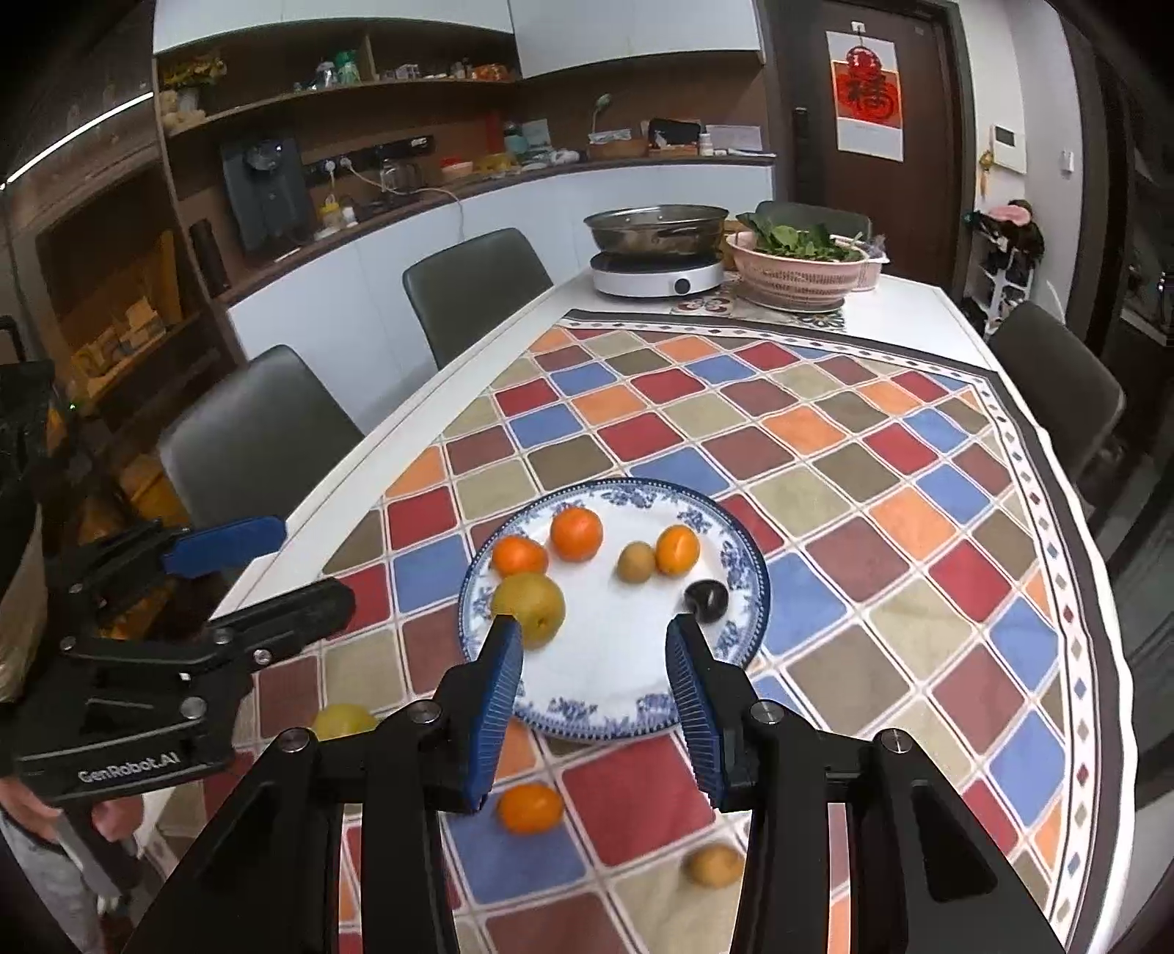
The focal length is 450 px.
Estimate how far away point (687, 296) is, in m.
0.738
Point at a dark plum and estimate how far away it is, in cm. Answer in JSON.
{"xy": [710, 596], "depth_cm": 27.8}
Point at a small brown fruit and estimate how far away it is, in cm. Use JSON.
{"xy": [713, 864], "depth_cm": 16.3}
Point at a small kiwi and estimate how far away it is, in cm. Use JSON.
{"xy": [636, 563], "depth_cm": 30.9}
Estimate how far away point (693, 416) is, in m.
0.463
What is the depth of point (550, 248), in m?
1.625
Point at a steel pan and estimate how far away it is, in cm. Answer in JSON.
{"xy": [658, 232], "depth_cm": 62.3}
